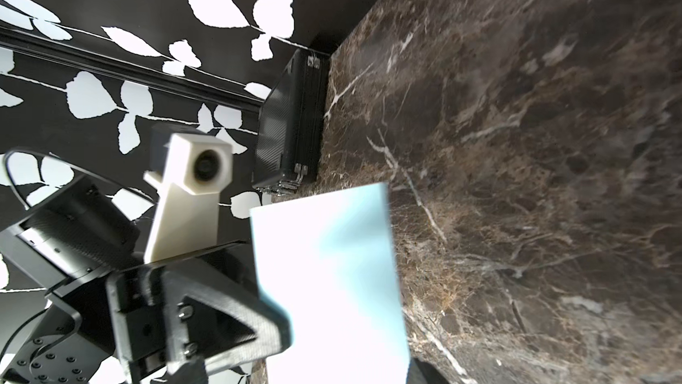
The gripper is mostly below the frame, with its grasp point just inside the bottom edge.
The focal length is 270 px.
1. How far is the paper located at (329, 286) beyond where the jaws currently end, along the gripper axis?
3.4 centimeters
2. Relative to my fingertips, how far to the side is the paper located at (329, 286)?
right: 1.1 centimeters
